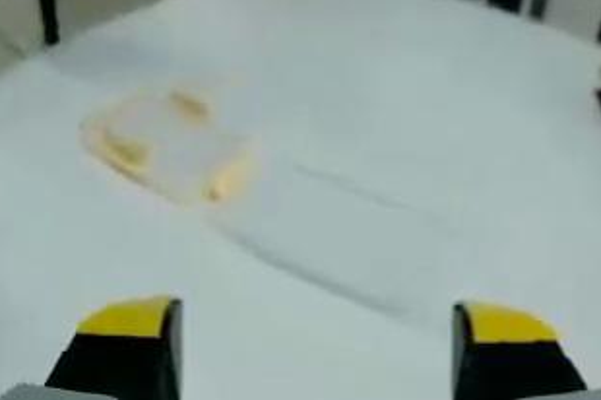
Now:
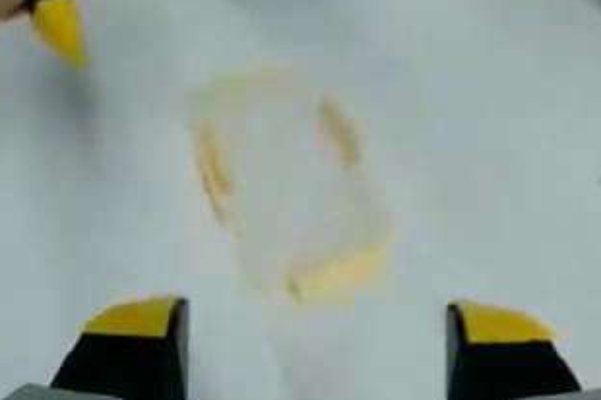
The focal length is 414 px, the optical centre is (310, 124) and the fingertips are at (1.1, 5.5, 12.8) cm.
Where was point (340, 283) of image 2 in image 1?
[236, 182]
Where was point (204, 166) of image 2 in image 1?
[113, 157]
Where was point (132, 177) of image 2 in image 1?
[65, 190]
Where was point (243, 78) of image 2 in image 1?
[106, 110]
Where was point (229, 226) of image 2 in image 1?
[149, 184]
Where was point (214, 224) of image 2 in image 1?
[138, 187]
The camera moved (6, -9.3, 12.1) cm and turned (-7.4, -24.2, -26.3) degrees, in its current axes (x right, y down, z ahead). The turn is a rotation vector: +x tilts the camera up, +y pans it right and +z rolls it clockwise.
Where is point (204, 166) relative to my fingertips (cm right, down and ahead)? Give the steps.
Same point in image 1: (113, 157)
Lens distortion: too large to triangulate
Estimated depth ≈ 28.8 cm
Right of the camera = (x - centre x) * depth / focal length = (204 - 310) * 28.8 / 414 = -7.4 cm
Down from the camera = (y - centre y) * depth / focal length = (166 - 124) * 28.8 / 414 = 2.9 cm
From the fingertips = (right, down, depth) - fingertips = (-7.4, 2.9, 28.8) - (1.1, 5.5, 12.8) = (-8.5, -2.6, 16.0) cm
Between the fingers? no
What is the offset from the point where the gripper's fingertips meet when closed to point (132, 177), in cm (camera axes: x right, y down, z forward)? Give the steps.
Same point in image 1: (65, 190)
Lens distortion: too large to triangulate
Estimated depth ≈ 27.1 cm
Right of the camera ≈ -12.5 cm
Down from the camera ≈ 3.7 cm
From the fingertips = (right, down, depth) - fingertips = (-12.5, 3.7, 27.1) - (1.1, 5.5, 12.8) = (-13.6, -1.8, 14.3) cm
Between the fingers? no
